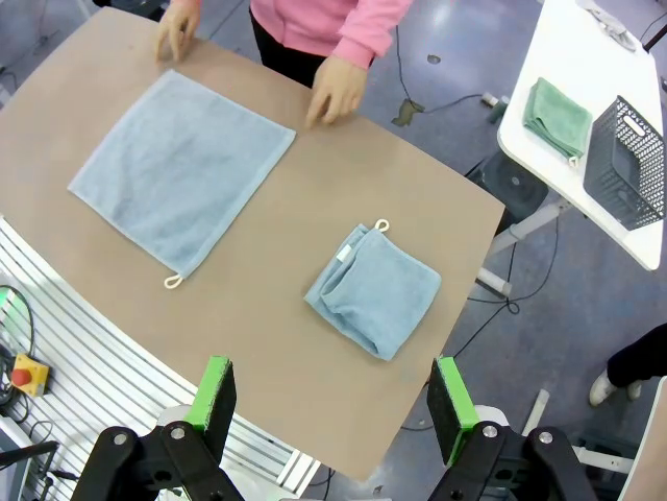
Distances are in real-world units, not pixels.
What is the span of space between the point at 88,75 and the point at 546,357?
6.756 ft

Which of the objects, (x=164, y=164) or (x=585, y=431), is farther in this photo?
(x=585, y=431)

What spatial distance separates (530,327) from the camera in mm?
1611

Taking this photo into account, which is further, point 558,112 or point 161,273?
point 558,112

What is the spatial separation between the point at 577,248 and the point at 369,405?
172.3 centimetres

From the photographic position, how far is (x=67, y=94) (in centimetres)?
67.9

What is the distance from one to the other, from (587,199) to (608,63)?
2.307 ft

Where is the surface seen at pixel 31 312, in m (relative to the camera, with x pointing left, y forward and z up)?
(0.711, 0.673, -0.126)

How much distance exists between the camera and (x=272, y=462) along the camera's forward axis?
0.671m

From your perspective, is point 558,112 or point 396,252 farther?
point 558,112

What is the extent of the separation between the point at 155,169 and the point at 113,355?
39.5 centimetres

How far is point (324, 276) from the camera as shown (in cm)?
62.2

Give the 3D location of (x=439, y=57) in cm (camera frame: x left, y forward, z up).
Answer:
(-61.8, 196.5, 118.9)

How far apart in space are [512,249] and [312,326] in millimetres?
1414

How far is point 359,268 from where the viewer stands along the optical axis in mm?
620

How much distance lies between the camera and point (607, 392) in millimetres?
1460

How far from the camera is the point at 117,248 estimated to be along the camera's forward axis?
60.7 cm

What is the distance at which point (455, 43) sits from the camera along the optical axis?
2.027 m

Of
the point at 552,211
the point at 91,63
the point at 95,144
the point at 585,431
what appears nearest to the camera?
the point at 95,144

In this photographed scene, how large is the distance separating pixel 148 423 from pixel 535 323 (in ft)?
5.414

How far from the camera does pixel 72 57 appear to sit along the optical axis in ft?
2.325

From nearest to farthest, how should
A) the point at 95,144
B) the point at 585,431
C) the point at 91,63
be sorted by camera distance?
the point at 95,144, the point at 91,63, the point at 585,431

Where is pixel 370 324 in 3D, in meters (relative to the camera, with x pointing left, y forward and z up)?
(-0.056, 0.588, -0.103)
